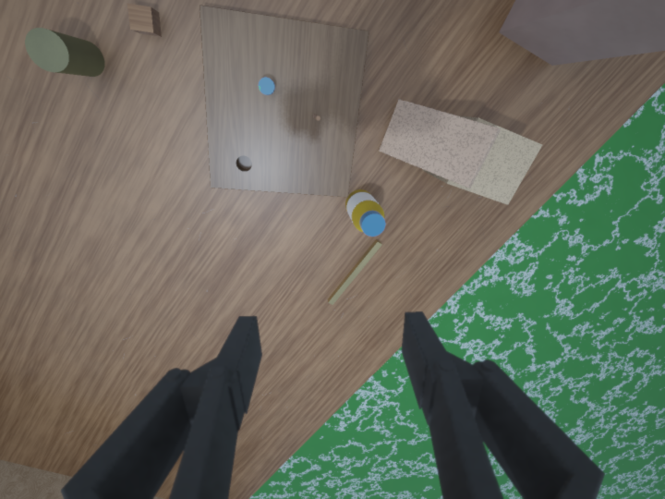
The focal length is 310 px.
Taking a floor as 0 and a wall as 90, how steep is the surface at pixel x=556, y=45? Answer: ~90°
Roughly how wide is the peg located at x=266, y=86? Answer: ~1.8 cm
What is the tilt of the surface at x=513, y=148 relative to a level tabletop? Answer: ~0°
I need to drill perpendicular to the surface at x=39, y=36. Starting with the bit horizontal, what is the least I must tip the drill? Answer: ~90°
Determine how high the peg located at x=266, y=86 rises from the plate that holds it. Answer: ~1.7 cm
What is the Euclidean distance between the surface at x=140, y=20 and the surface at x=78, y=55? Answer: ~7.2 cm
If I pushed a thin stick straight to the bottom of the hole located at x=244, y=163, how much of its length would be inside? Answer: ~1.8 cm
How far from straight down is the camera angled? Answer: ~26°
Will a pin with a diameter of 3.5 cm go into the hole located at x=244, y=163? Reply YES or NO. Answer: NO
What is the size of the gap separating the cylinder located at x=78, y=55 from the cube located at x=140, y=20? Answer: ~4.9 cm
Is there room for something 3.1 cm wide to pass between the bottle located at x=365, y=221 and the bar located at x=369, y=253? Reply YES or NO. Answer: YES
